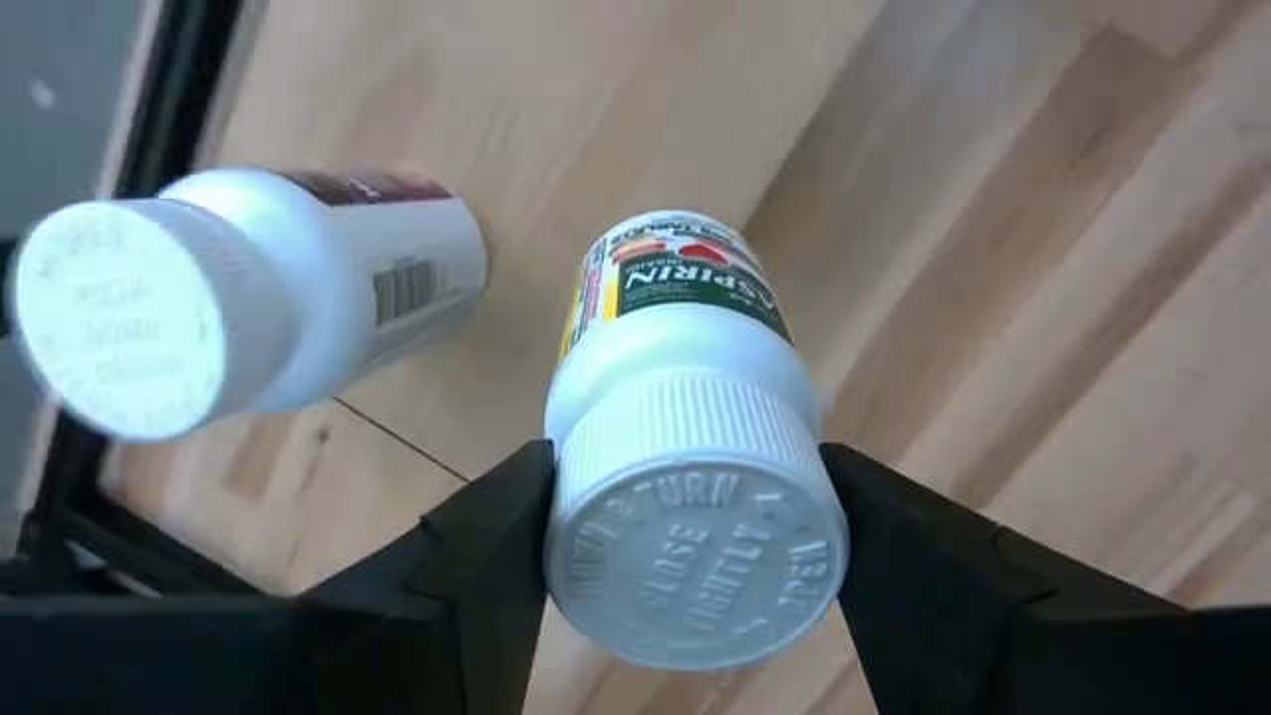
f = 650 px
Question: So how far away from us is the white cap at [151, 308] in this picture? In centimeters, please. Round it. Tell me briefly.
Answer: The white cap at [151, 308] appears at a camera distance of 14 cm.

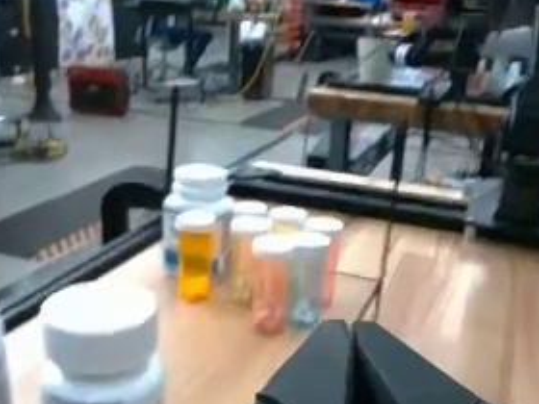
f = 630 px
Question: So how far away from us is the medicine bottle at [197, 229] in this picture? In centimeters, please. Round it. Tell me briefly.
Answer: The medicine bottle at [197, 229] appears at a camera distance of 44 cm.

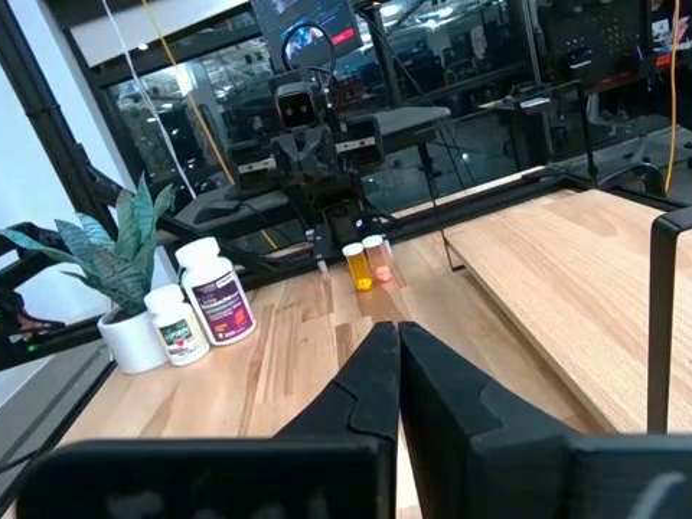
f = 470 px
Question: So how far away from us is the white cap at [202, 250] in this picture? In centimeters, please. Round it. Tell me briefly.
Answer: The white cap at [202, 250] appears at a camera distance of 57 cm.

